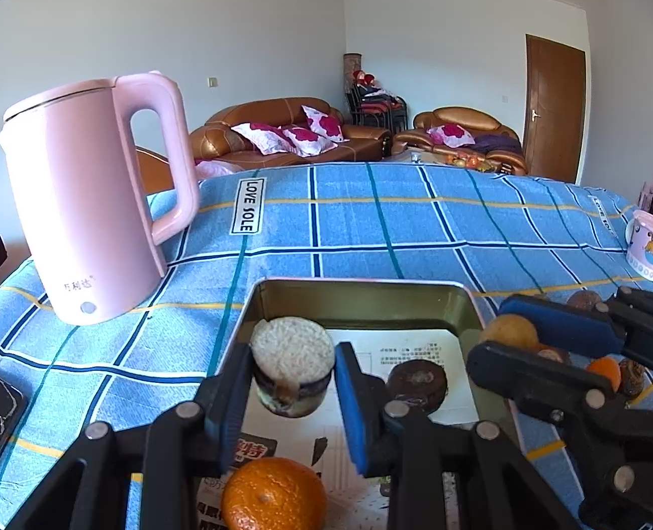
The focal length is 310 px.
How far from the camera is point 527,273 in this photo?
0.950ft

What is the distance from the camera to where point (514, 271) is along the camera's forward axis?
29.2 centimetres

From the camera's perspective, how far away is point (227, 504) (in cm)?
9.3

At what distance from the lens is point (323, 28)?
3.176 m

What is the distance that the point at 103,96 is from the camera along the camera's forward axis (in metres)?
0.172

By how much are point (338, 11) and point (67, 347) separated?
4.853 meters

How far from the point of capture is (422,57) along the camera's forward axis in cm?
332.1

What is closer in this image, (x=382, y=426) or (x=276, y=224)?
(x=382, y=426)

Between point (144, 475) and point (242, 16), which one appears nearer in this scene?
point (144, 475)

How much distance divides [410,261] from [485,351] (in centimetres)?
21.8

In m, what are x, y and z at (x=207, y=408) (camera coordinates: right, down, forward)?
(-0.032, 0.040, 0.074)

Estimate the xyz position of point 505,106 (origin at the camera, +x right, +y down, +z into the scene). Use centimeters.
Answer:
(240.0, -205.0, 312.8)

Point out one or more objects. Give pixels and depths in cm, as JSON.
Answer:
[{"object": "orange mandarin", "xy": [274, 506], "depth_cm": 9.1}, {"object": "dark fruit", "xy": [417, 384], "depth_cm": 15.9}, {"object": "gold-lined pink tin tray", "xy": [467, 305], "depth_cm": 19.1}]

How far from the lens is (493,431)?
0.065 meters

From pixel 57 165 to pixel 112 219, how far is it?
72 millimetres

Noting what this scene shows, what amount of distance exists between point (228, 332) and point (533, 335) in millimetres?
203

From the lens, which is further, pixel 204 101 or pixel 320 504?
pixel 204 101

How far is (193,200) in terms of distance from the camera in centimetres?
26.9
